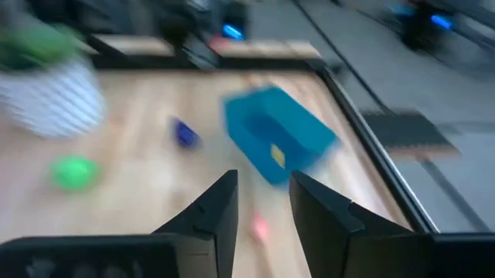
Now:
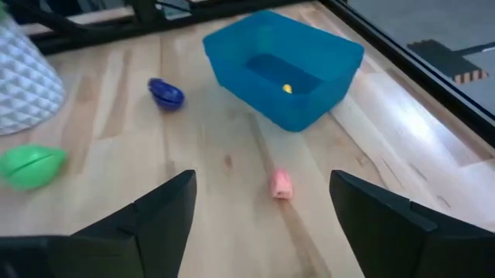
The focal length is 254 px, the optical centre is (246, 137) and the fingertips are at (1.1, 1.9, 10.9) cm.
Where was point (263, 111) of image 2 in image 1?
[256, 165]
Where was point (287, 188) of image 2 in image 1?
[263, 232]
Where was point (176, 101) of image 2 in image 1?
[191, 142]
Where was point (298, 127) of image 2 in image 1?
[277, 181]
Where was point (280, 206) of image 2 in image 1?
[254, 246]
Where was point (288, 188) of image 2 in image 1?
[263, 233]
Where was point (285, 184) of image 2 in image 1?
[262, 228]
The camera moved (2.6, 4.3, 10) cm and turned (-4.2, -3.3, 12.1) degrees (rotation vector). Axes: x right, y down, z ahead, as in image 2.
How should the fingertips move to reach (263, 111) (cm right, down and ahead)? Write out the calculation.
Match in image 1: (256, 165)
Lens distortion: small
Without the rotation = (256, 165) rotated by (4.2, 3.3, -12.1) degrees = (274, 142)
Parallax in y = 142 - 111 = 31 px
Pixels from centre = 142 - 137 = 5 px
Depth = (focal length · move down - pixels from centre · move ahead) / parallax = (254 · 4.3 - 5 · 10) / 31 = (1092.2 - 50) / 31 = 1042.2 / 31 = 33.6 cm
Right of the camera = (x - centre x) · depth / focal length = (263 - 246) · 33.6 / 254 = 2.2 cm
Down from the camera = (y - centre y) · depth / focal length = (111 - 137) · 33.6 / 254 = -3.4 cm
Offset = (right, down, depth) - fingertips = (2.2, -3.4, 33.6) - (1.1, 1.9, 10.9) = (1.1, -5.3, 22.7) cm
Between the fingers? no
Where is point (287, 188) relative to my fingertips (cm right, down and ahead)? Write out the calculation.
Match in image 1: (263, 232)
Lens distortion: small
Without the rotation = (263, 232) rotated by (4.2, 3.3, -12.1) degrees = (294, 205)
Parallax in y = 205 - 188 = 17 px
Pixels from centre = 205 - 137 = 68 px
Depth = (focal length · move down - pixels from centre · move ahead) / parallax = (254 · 4.3 - 68 · 10) / 17 = (1092.2 - 680) / 17 = 412.2 / 17 = 24.2 cm
Right of the camera = (x - centre x) · depth / focal length = (287 - 246) · 24.2 / 254 = 3.9 cm
Down from the camera = (y - centre y) · depth / focal length = (188 - 137) · 24.2 / 254 = 4.9 cm
Offset = (right, down, depth) - fingertips = (3.9, 4.9, 24.2) - (1.1, 1.9, 10.9) = (2.8, 3.0, 13.3) cm
Between the fingers? no
